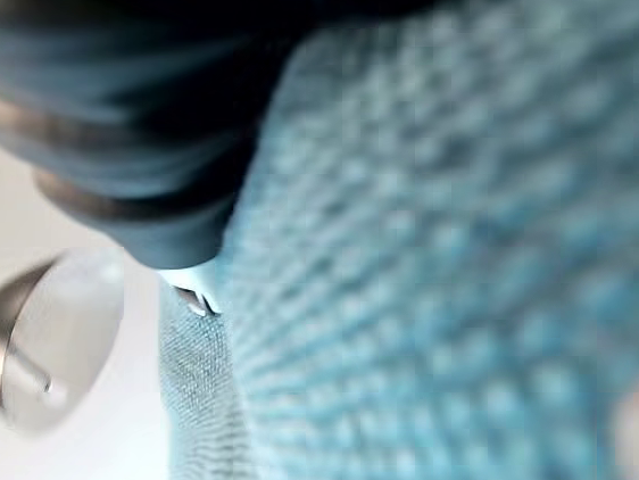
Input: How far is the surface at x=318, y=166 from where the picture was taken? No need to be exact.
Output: 6 cm.
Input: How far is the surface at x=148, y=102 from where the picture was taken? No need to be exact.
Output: 5 cm.
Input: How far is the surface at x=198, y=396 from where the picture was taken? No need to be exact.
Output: 11 cm.
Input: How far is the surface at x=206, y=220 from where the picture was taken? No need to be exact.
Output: 8 cm.
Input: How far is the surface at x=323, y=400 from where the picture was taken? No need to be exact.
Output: 6 cm.
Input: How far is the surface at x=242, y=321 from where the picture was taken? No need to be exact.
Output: 8 cm.
